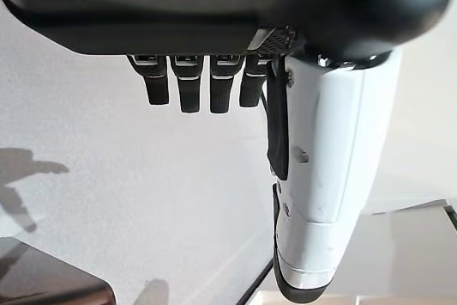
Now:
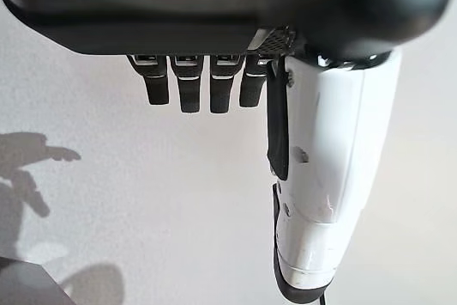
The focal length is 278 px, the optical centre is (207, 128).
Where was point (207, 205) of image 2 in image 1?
[170, 144]
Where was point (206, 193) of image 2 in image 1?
[167, 133]
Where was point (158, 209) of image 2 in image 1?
[121, 159]
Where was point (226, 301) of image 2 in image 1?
[210, 221]
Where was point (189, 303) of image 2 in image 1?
[175, 232]
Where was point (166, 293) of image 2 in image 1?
[151, 229]
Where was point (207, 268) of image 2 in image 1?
[185, 198]
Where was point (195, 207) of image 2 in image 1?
[159, 148]
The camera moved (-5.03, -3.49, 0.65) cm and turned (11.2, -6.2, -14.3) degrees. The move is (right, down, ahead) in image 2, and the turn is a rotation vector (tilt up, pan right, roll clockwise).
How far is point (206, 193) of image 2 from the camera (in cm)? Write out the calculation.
Match in image 1: (167, 133)
Lens distortion: small
Without the rotation = (167, 133) rotated by (-11.2, 6.2, 14.3) degrees = (190, 181)
Parallax in x = 190 - 206 = -16 px
Pixels from centre = 190 - 207 = -17 px
Depth = (focal length × move right - pixels from centre × move ahead) / parallax = (278 × (-5.03) - (-17) × 0.65) / (-16) = (-1398.34 - (-11.05)) / (-16) = -1387.29 / (-16) = 86.7 cm
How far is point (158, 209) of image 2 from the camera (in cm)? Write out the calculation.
Match in image 1: (121, 159)
Lens distortion: small
Without the rotation = (121, 159) rotated by (-11.2, 6.2, 14.3) degrees = (139, 195)
Parallax in x = 139 - 158 = -19 px
Pixels from centre = 139 - 207 = -68 px
Depth = (focal length × move right - pixels from centre × move ahead) / parallax = (278 × (-5.03) - (-68) × 0.65) / (-19) = (-1398.34 - (-44.2)) / (-19) = -1354.14 / (-19) = 71.3 cm
